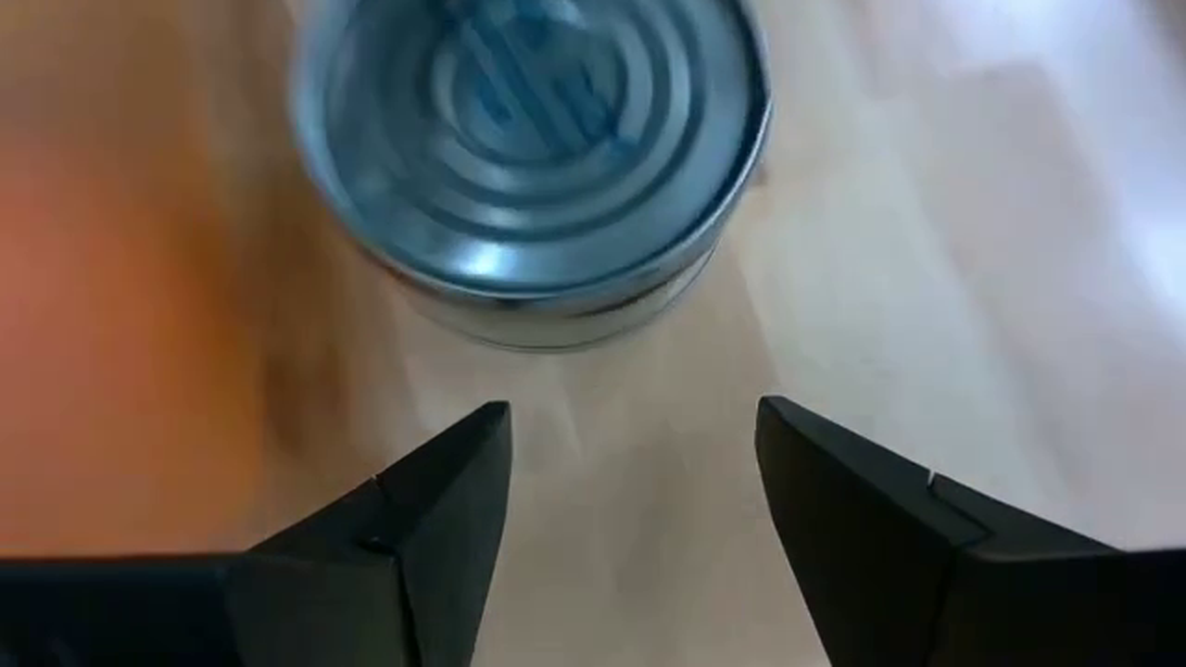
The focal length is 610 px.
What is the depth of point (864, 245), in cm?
13.4
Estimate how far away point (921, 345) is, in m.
0.129
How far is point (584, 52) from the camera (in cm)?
11.2
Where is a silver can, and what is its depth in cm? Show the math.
Position in the image: (532, 130)
Opposite edges: (314, 175), (749, 175)
Apparent size = 749 - 314 = 435 px
Actual size ~ 7.5 cm
Depth = focal length * actual size / apparent size = 610 * 7.5 / 435 = 10.5 cm
